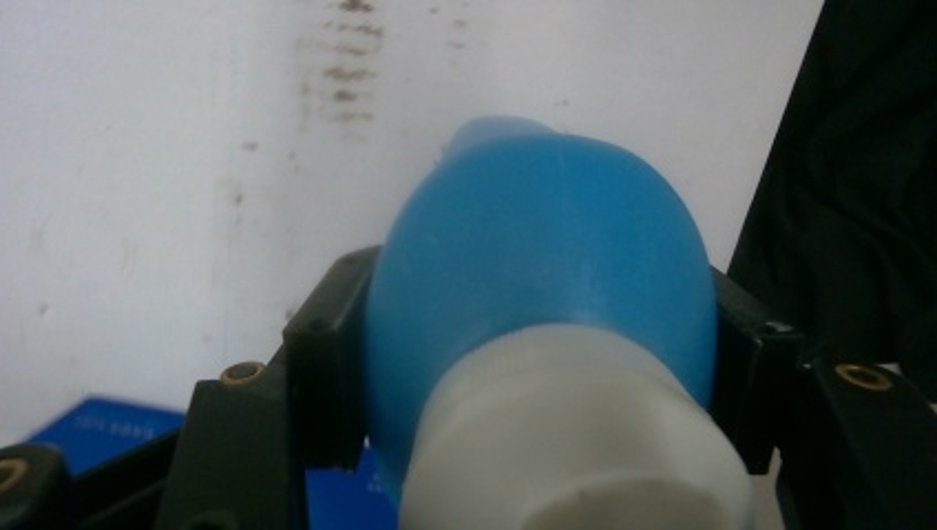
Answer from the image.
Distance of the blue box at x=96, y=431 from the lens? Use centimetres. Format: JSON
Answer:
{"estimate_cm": 28.9}
